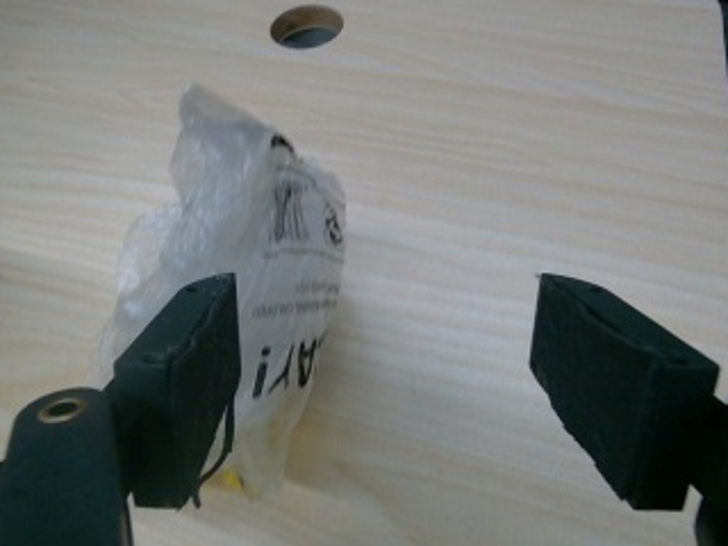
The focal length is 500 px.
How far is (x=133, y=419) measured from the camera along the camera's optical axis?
66 mm

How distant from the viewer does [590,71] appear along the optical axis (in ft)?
0.947

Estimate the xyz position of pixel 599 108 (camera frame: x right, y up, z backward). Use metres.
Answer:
(0.128, 0.090, -0.273)

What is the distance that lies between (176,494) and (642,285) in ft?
0.692

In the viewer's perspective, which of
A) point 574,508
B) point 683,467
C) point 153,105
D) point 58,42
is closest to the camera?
point 683,467

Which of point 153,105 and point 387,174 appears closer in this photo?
point 387,174

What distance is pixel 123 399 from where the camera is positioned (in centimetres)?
6.5

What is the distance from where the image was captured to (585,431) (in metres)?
0.082

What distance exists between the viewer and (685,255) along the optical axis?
0.224 metres

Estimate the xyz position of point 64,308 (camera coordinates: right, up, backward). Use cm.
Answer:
(-14.3, -1.7, -22.9)

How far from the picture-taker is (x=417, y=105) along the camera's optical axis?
28.3 centimetres

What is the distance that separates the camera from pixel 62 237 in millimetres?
251

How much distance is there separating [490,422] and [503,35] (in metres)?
0.241

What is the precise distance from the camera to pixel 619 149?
0.845 ft

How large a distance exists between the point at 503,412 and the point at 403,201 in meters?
0.111

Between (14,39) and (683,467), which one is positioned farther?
(14,39)

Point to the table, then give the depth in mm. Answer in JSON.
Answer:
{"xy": [499, 160], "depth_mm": 259}

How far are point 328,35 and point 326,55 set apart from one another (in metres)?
0.033

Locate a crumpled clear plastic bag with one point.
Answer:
(260, 274)
